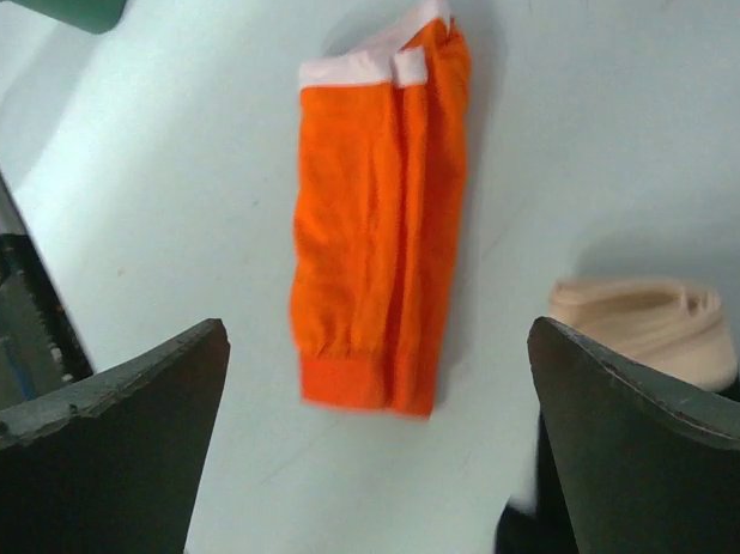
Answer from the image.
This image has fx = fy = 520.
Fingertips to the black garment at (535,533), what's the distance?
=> 158 mm.
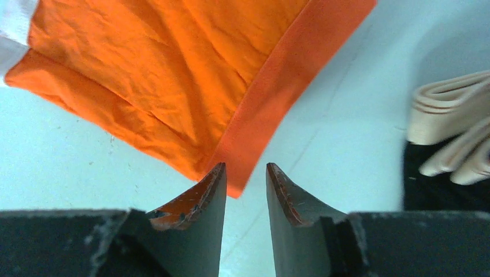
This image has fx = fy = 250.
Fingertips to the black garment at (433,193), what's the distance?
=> 131 mm.
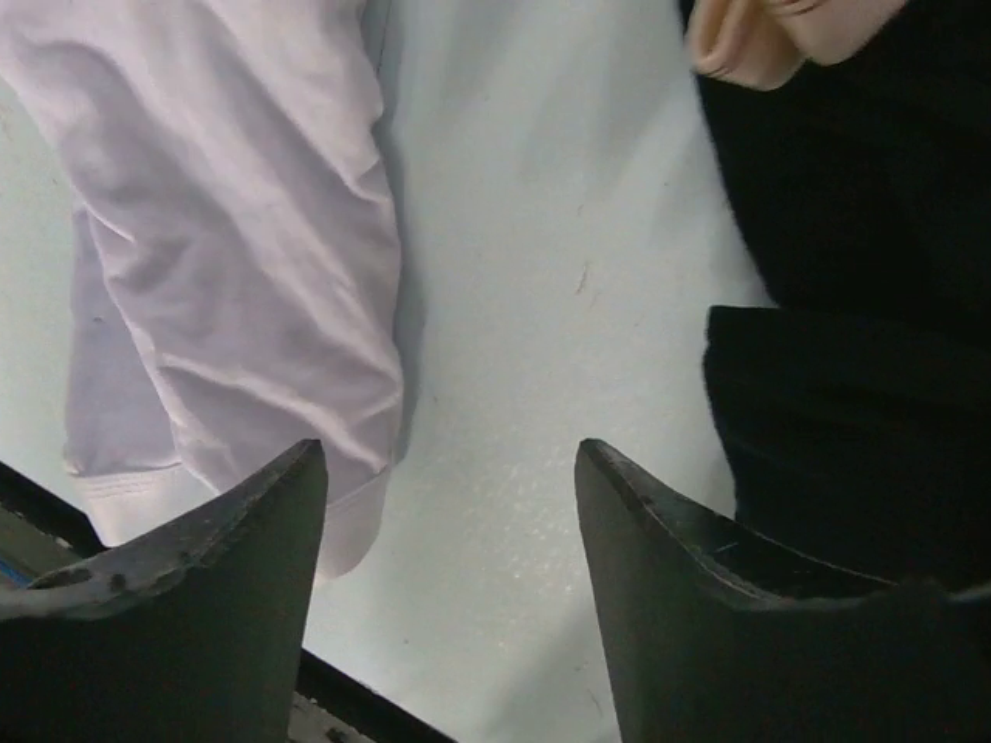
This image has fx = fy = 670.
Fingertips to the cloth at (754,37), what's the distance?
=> 97 mm.
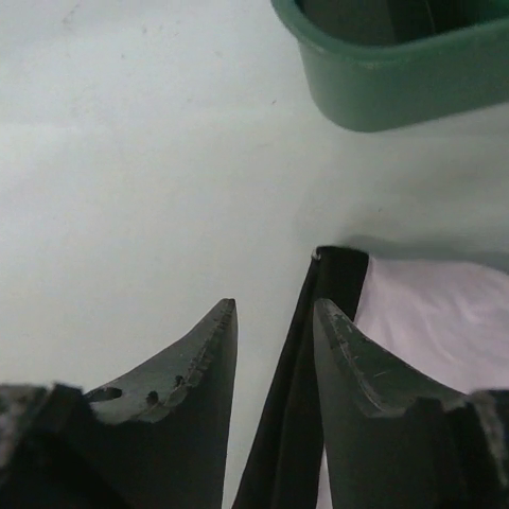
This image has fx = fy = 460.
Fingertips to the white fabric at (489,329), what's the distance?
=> 91 mm.
